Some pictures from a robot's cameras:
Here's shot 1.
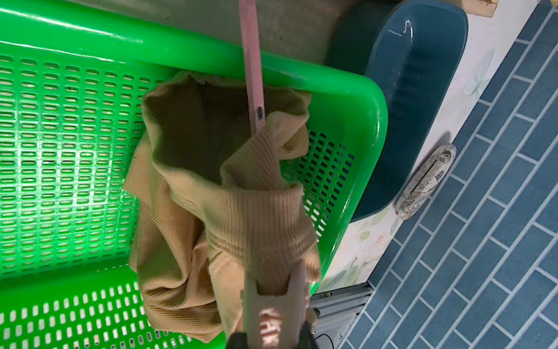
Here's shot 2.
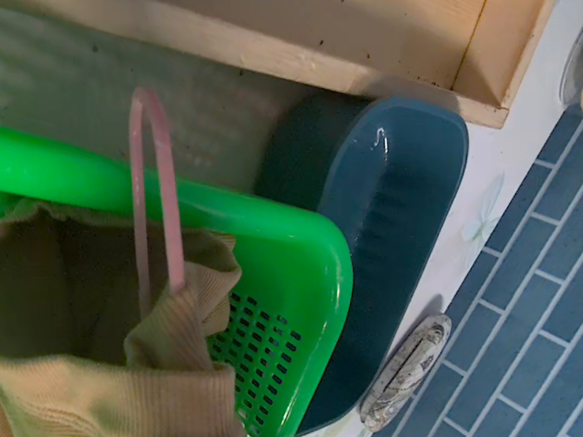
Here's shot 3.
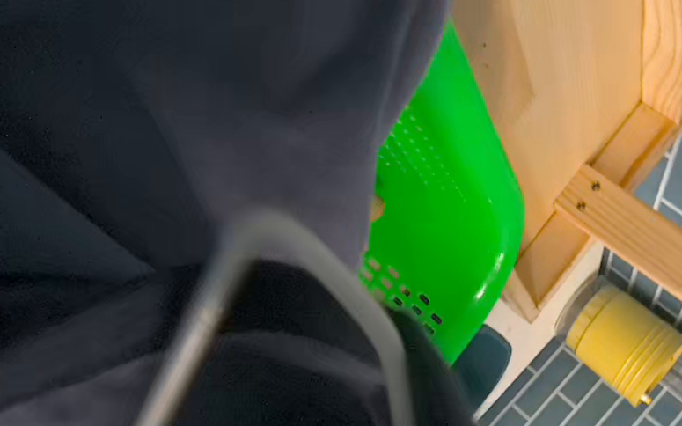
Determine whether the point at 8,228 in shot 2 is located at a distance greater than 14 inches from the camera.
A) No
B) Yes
A
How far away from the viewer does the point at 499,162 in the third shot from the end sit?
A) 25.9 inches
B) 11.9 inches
A
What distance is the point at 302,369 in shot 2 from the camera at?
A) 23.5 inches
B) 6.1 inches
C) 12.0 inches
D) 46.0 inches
C
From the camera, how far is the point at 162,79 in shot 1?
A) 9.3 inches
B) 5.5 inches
A
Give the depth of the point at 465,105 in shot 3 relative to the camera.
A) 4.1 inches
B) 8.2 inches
B
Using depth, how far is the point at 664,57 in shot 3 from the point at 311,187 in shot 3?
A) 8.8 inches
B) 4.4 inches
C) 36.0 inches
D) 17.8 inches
D
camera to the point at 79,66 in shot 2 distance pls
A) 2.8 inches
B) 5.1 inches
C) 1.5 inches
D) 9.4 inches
D
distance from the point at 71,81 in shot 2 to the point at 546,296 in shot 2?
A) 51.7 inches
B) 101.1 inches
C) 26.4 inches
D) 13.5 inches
C
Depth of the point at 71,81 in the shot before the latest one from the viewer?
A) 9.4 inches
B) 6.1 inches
A
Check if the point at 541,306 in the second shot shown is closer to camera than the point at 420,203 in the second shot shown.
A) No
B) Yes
A
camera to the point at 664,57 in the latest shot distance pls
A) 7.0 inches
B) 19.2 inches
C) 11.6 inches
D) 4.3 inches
B
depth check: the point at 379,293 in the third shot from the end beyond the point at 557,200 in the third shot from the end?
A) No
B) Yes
B
